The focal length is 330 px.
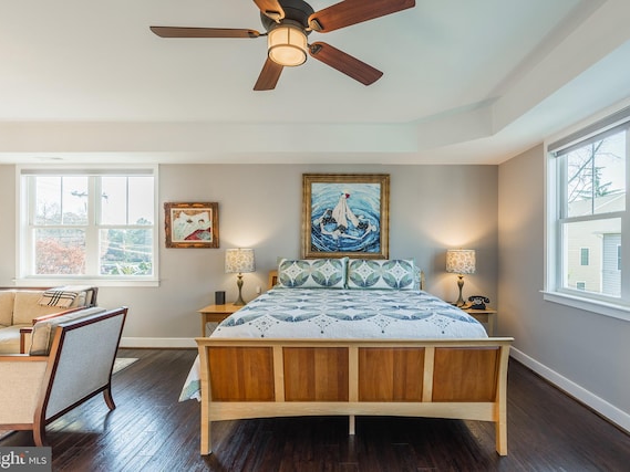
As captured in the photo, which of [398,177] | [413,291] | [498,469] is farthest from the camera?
[398,177]

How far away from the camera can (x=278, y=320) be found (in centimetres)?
223

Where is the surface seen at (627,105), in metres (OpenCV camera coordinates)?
(2.21, -0.92, 2.23)

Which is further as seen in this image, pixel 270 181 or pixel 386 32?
pixel 270 181

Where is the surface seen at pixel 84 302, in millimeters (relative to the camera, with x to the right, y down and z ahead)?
(-2240, 648, 3312)

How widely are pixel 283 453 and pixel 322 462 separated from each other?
26 centimetres

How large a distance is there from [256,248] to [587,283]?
3.47 metres

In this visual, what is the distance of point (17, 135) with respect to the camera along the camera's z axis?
3766mm

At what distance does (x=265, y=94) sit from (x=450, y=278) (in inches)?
120

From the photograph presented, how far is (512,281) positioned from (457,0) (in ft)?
10.4

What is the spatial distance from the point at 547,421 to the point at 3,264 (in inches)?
243

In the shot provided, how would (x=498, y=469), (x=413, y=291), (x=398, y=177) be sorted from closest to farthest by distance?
(x=498, y=469)
(x=413, y=291)
(x=398, y=177)

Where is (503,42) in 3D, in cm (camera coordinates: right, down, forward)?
(120, -123, 204)

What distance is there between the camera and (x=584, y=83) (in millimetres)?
2051

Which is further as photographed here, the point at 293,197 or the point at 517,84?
the point at 293,197

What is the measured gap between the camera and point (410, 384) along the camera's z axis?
6.84 feet

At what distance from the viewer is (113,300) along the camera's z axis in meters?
4.34

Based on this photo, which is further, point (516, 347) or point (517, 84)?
point (516, 347)

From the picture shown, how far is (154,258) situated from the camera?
14.2 feet

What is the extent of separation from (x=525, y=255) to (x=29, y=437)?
453cm

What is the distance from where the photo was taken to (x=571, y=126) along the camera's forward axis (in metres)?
2.78

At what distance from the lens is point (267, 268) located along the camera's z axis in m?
4.23

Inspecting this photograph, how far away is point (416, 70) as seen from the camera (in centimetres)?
240
